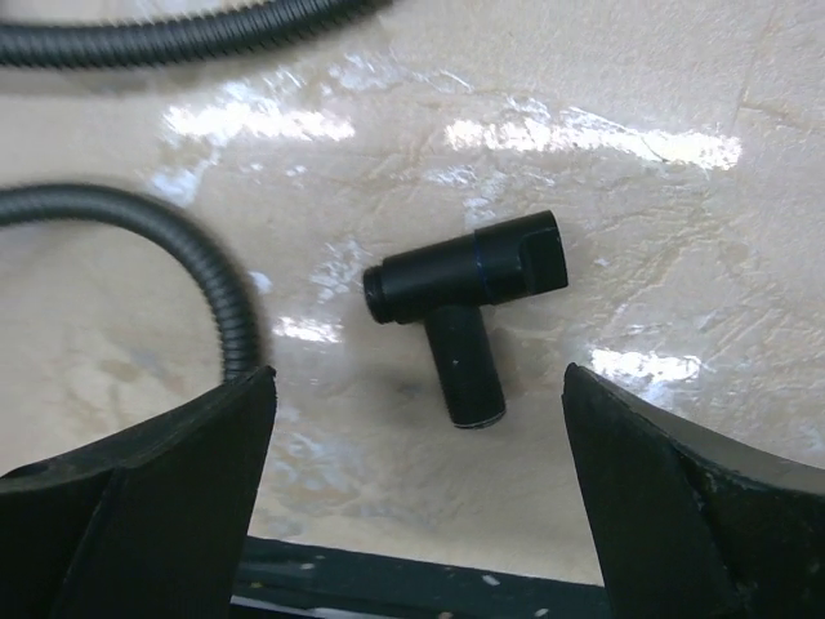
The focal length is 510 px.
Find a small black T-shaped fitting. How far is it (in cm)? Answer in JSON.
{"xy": [436, 284], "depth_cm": 16.0}
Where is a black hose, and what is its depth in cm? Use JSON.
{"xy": [39, 203], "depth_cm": 17.6}
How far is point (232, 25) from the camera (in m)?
0.16
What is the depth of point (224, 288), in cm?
18.1
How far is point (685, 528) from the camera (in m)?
0.08
